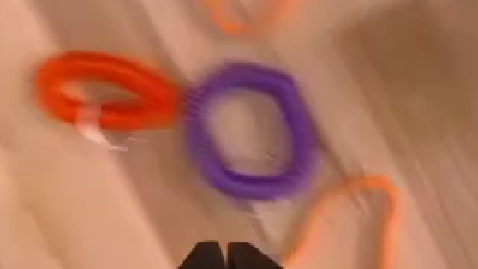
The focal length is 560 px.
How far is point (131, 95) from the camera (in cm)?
21.6
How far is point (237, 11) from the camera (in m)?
0.196
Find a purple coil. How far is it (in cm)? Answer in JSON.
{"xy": [240, 77], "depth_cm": 20.0}
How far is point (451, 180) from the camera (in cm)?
18.4
